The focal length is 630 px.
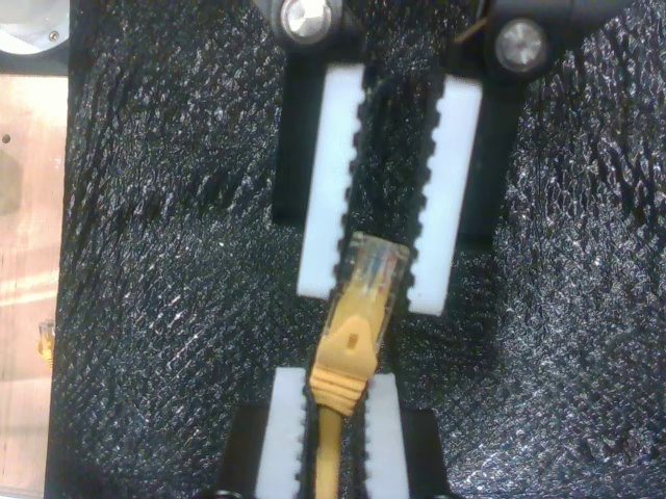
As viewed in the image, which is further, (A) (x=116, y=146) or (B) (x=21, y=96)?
(B) (x=21, y=96)

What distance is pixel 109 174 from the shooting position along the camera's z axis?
0.425 m

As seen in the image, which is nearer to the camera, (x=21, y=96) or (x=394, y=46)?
(x=394, y=46)

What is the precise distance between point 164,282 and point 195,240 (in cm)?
3.5

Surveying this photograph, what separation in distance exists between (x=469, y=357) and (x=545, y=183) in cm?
11.3

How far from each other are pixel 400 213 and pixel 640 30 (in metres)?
0.162

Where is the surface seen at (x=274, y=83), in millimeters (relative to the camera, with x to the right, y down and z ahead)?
(-42, -103, 398)

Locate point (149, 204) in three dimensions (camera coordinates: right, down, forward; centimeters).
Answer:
(-12.6, -2.9, 42.0)

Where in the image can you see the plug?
(374,271)

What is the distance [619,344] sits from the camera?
37.3cm

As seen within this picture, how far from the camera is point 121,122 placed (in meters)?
0.421

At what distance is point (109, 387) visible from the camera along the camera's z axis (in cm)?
42.6

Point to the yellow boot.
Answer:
[350,349]

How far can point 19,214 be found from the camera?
53.8 cm

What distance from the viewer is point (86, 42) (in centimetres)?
42.5

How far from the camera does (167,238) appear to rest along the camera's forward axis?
0.419m

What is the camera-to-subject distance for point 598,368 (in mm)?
375

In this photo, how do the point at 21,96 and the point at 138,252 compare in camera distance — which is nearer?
the point at 138,252

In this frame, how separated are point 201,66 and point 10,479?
0.388 metres
